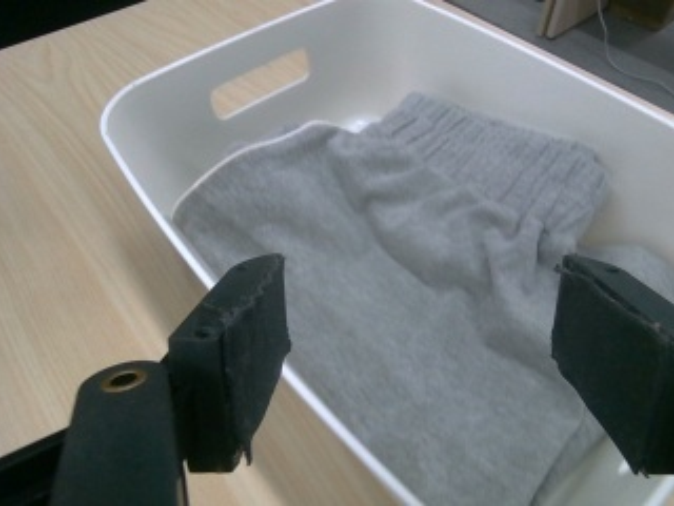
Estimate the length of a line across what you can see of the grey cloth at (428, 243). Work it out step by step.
True size ≈ 21.6 cm
Endpoints: (328, 125), (593, 439)
Apparent size = √((593 - 328)² + (439 - 125)²) = 411 px
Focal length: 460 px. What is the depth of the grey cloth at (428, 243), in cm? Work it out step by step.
Distance from the camera = focal length · true size / apparent size = 460 · 21.6 / 411 = 24.2 cm
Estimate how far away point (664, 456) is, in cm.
7.0
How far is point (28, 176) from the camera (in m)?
0.327
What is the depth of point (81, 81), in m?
0.393
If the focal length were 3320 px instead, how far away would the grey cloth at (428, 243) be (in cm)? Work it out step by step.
Distance from the camera = focal length · true size / apparent size = 3320 · 21.6 / 411 = 174.5 cm
